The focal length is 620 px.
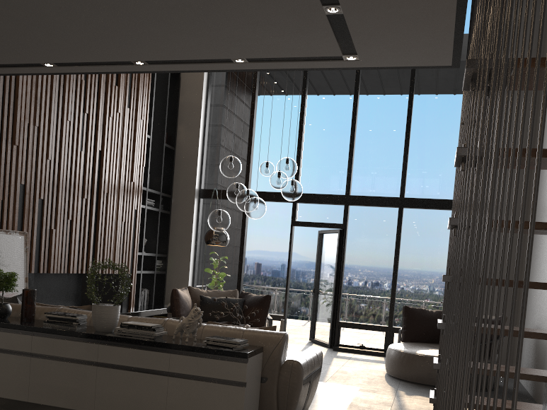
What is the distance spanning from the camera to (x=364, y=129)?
10.4 m

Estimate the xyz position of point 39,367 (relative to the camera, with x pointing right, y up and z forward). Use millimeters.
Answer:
(-1776, -1224, 4511)

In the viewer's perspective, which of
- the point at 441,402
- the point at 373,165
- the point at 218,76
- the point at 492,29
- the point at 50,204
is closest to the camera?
the point at 492,29

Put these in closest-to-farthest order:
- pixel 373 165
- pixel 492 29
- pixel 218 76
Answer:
pixel 492 29, pixel 373 165, pixel 218 76

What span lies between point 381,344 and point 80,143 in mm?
5542

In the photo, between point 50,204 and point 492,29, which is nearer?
point 492,29

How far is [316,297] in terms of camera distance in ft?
35.6

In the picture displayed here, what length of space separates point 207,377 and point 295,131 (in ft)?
22.8

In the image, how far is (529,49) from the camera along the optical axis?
1102 millimetres

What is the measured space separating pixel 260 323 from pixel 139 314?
1.90m

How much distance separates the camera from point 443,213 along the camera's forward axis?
9.89 m

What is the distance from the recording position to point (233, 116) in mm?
10945

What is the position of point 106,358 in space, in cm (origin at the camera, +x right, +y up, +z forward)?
(-122, -112, 438)

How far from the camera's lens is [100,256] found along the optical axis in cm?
818

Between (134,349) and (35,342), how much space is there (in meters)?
0.84

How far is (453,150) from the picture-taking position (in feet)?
32.7

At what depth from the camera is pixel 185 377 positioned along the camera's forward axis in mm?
4231

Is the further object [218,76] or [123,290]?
[218,76]

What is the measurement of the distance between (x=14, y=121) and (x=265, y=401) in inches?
159

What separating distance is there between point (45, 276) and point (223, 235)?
2.34 m

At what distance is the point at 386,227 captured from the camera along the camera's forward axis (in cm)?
1008

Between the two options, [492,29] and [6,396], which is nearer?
[492,29]

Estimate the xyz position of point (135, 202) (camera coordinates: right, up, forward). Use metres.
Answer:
(-2.03, 0.04, 9.11)
